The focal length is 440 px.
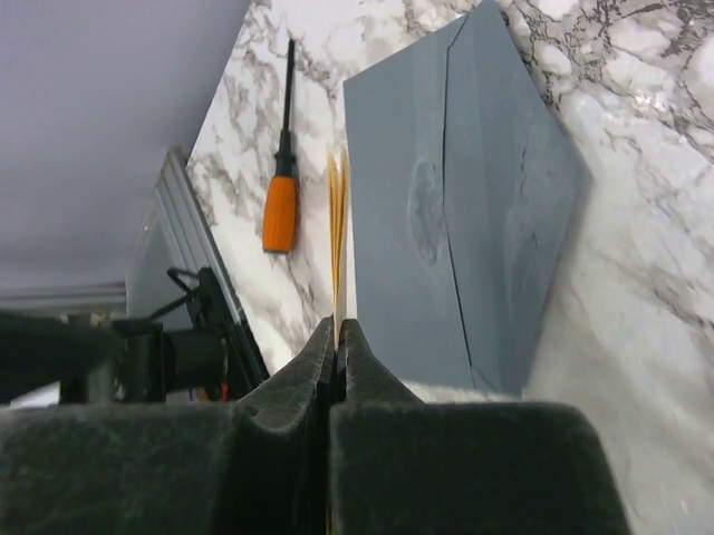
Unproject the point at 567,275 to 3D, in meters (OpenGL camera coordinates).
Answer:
(0.102, -0.003, -0.216)

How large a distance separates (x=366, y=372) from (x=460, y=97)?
21.3cm

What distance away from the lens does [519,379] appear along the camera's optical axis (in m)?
0.234

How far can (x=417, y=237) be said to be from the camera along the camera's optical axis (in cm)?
28.2

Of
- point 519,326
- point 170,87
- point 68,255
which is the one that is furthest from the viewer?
point 68,255

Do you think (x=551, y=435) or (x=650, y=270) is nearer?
(x=551, y=435)

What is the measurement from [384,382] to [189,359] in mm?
374

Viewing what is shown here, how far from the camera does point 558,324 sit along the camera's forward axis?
0.219 metres

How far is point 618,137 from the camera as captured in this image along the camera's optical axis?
19.8 centimetres

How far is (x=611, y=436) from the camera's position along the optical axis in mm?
201

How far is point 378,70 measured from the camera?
0.305 m

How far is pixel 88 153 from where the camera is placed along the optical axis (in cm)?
53.0

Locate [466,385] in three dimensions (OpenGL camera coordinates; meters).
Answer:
(0.063, -0.067, -0.257)

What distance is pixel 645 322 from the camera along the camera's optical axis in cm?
19.2

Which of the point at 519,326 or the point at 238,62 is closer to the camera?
the point at 519,326

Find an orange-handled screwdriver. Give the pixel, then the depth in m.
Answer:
(280, 212), 0.363 m

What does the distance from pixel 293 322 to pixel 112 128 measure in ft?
1.145

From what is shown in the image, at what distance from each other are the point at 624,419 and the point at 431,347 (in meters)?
0.110
